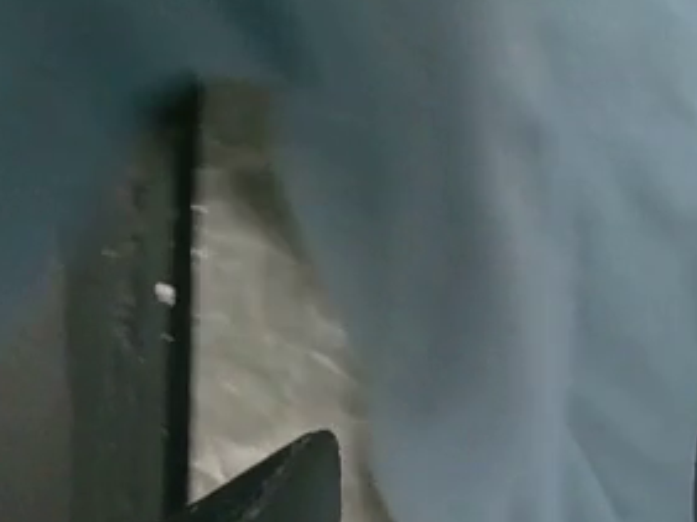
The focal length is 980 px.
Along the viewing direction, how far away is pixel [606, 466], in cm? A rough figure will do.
Looks like 27 cm.

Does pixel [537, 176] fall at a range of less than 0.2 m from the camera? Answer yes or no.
no

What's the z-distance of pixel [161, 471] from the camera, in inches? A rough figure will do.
I'd say 12 in.

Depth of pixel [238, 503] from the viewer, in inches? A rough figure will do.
Maybe 5 in.

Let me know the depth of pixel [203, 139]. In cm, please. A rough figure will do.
I'd say 32 cm.

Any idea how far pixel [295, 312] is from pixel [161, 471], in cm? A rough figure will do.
About 6 cm apart.

